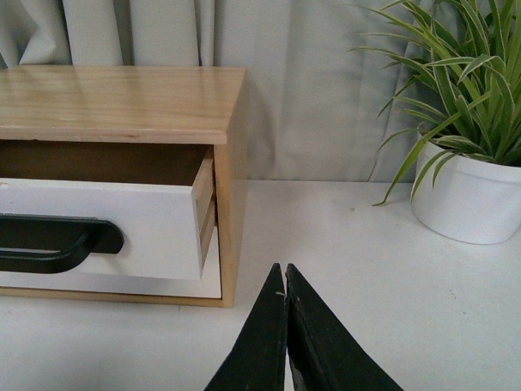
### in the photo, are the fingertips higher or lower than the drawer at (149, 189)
The fingertips are lower in the photo.

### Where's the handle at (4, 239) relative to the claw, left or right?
Left, I think.

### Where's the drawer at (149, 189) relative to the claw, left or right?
Left, I think.

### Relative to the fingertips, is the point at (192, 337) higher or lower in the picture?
The point at (192, 337) is lower in the picture.

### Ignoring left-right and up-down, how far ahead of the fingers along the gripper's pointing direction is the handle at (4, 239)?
11.7 cm along the approach axis.

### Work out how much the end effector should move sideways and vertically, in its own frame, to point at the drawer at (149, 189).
The gripper should go 7.1 cm to the left and 3.8 cm down.

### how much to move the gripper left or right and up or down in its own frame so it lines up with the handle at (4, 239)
The alignment correction needed for the handle at (4, 239) in the gripper's frame is 18.2 cm to the left and 8.0 cm down.

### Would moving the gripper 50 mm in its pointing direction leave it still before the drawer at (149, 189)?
yes

